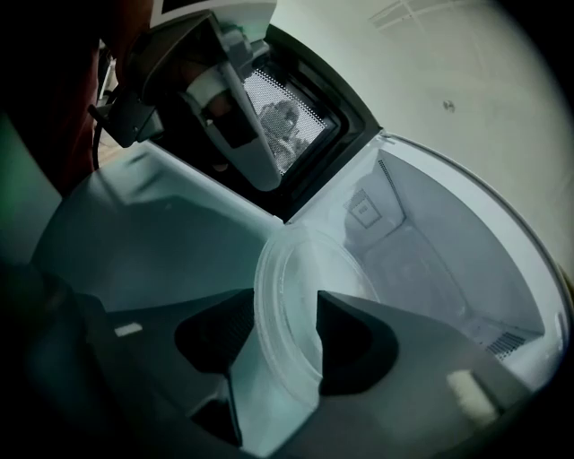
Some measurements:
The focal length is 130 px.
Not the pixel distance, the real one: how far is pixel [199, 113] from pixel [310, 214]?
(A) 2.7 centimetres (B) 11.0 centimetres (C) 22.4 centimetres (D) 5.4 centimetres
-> C
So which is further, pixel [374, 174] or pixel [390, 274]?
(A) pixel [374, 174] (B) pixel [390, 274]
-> B
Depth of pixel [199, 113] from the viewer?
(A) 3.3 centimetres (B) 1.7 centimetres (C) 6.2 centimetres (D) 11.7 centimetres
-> C
